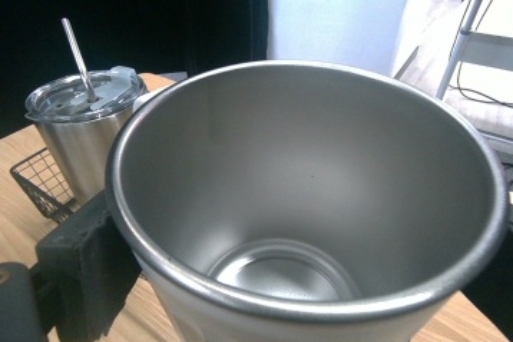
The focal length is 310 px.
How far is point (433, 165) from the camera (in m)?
0.09
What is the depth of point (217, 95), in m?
0.10
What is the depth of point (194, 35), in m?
1.55
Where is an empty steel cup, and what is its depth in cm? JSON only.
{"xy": [310, 208], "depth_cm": 13.7}
